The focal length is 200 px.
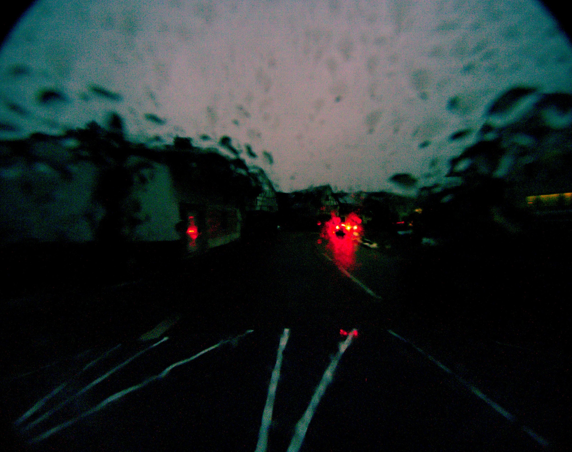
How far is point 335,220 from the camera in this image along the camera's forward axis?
40768 millimetres

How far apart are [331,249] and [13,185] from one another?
13612mm

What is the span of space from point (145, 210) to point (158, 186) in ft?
3.43

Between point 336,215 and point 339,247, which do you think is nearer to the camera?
point 339,247

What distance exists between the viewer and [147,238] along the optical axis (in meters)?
7.63

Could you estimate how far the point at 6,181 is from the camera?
6361 millimetres

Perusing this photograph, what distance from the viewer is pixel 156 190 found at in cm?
767

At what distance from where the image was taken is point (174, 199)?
28.0 ft

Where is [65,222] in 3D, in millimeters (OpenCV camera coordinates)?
(-7571, -185, 6870)

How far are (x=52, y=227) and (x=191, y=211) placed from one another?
14.6ft

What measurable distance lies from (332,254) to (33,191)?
11814 mm

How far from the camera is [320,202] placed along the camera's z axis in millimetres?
37924

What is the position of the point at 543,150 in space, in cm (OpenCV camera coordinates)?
(2124, -646, 1664)

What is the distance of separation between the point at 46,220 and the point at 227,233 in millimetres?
8304

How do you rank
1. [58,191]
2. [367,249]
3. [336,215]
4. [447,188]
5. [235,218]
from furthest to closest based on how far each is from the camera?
[336,215] → [447,188] → [235,218] → [367,249] → [58,191]

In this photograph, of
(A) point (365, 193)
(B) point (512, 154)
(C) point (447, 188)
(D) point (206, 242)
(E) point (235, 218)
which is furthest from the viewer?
(A) point (365, 193)

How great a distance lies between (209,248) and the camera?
36.3ft

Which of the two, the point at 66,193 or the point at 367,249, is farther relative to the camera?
the point at 367,249

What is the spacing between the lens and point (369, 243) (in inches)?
592

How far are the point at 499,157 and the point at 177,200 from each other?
92.8ft

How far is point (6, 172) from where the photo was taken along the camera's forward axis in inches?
250

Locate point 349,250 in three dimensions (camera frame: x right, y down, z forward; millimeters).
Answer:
(3867, 1372, 12515)

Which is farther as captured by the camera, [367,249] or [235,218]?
[235,218]
